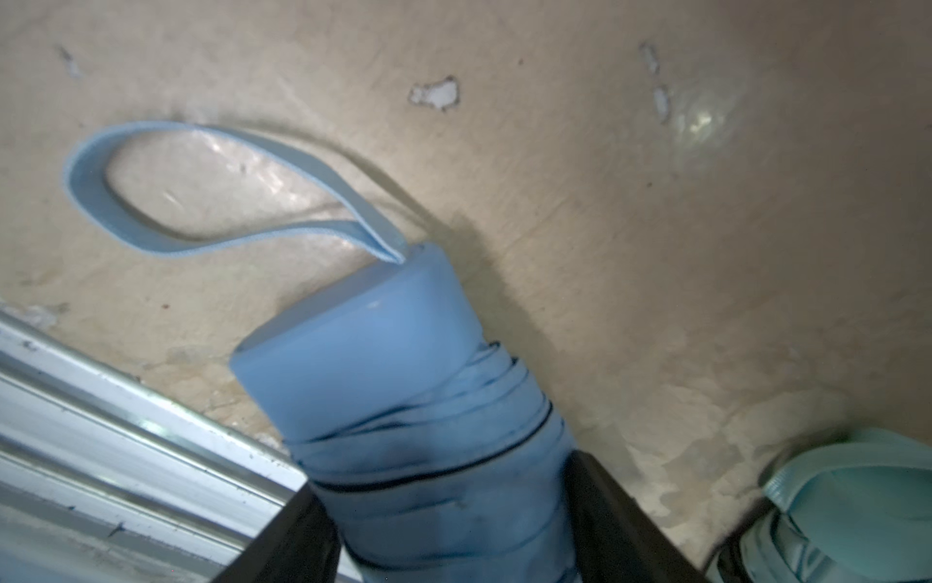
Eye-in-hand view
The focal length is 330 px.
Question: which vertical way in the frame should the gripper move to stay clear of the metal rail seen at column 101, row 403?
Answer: down

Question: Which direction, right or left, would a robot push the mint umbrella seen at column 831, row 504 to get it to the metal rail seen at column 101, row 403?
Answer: left

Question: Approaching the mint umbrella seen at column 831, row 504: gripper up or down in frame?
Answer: down

